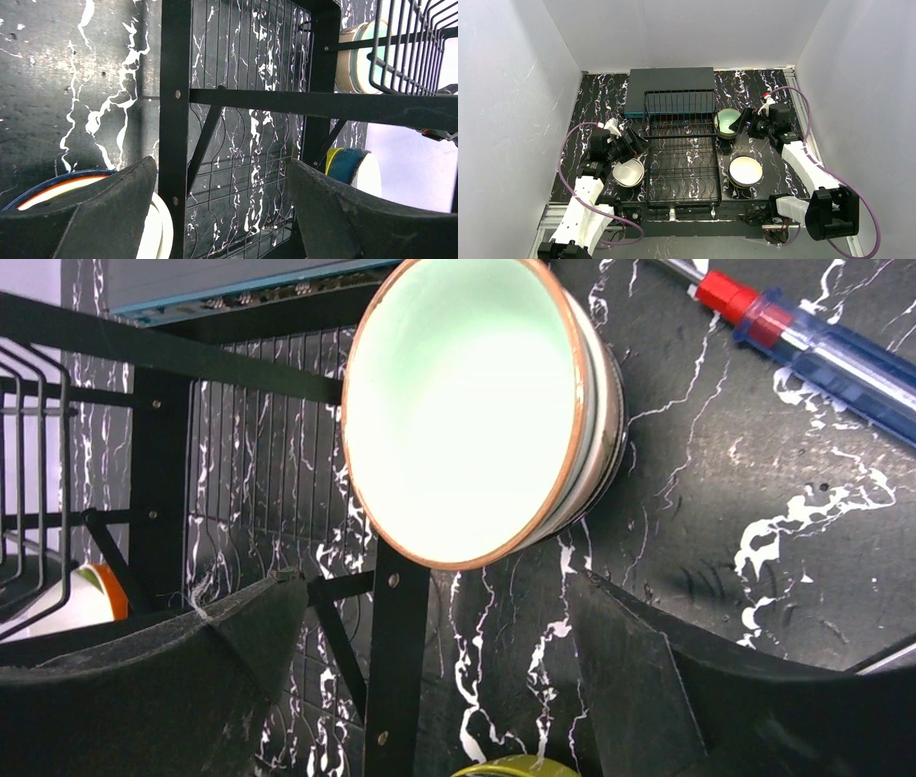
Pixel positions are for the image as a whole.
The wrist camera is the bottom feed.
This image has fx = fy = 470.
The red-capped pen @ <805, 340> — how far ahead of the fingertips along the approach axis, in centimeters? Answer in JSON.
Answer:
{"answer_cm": 8.9}
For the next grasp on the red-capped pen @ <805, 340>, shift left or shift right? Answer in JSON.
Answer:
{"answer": "right"}
